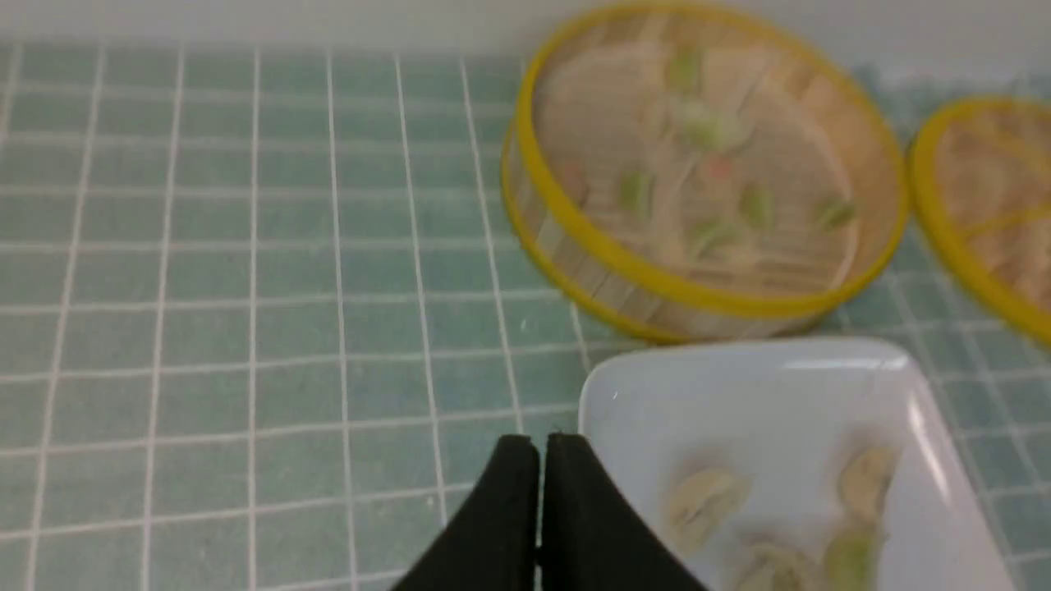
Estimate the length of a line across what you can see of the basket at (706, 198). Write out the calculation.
Actual size ≈ 25.9 cm
Edge pixels: (502, 173), (903, 173)
Size in pixels = 903 − 502 = 401 px
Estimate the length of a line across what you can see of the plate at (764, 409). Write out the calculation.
Actual size ≈ 12.1 cm
Edge pixels: (796, 340), (796, 547)
Size in pixels = 547 − 340 = 207 px
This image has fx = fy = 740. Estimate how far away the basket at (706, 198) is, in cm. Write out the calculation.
Distance from the camera = focal length × actual size / size in pixels = 740 × 25.9 / 401 = 47.8 cm
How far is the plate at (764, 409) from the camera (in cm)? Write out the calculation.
Distance from the camera = focal length × actual size / size in pixels = 740 × 12.1 / 207 = 43.3 cm
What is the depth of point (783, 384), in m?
0.452
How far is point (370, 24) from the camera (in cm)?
50.7
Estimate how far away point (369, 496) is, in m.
0.381
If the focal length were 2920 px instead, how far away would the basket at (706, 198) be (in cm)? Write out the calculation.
Distance from the camera = focal length × actual size / size in pixels = 2920 × 25.9 / 401 = 188.6 cm
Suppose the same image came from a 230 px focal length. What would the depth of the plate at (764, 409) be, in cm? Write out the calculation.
Distance from the camera = focal length × actual size / size in pixels = 230 × 12.1 / 207 = 13.4 cm
